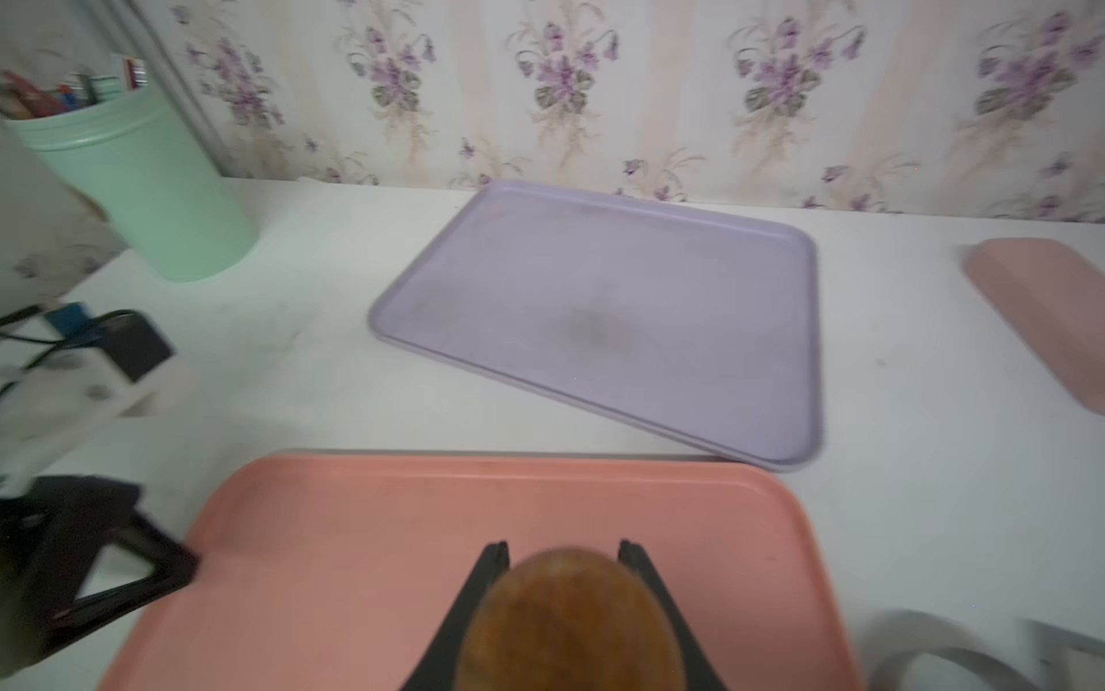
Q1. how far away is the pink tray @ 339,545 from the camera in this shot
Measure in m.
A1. 0.243

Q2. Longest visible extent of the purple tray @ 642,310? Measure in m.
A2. 0.387

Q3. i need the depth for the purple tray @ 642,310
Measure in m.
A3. 0.357

